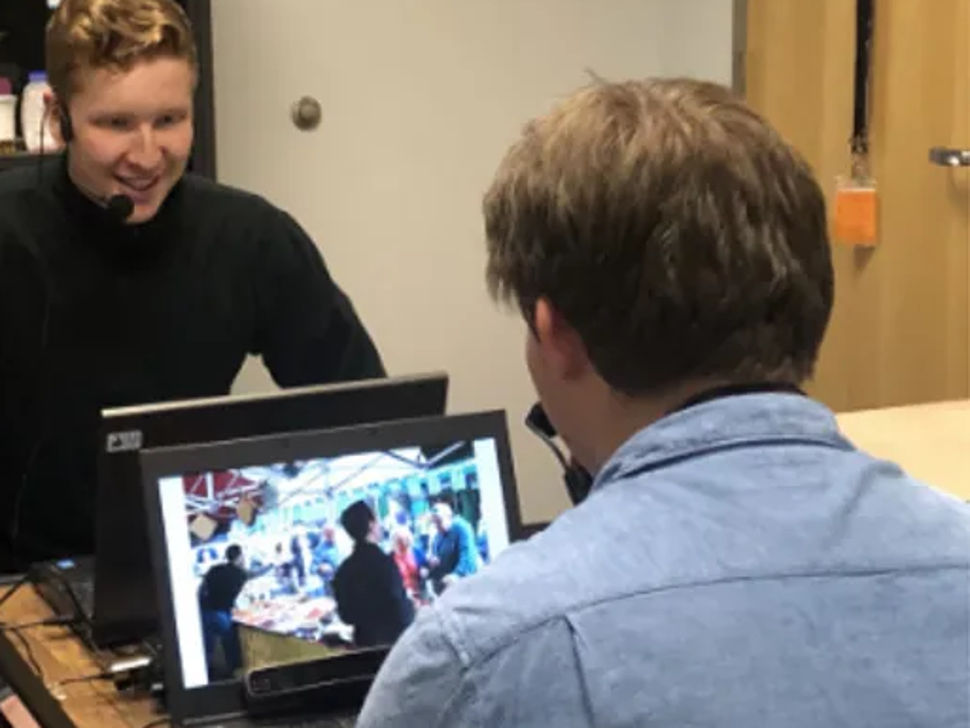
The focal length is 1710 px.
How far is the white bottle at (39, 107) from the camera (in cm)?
327.5
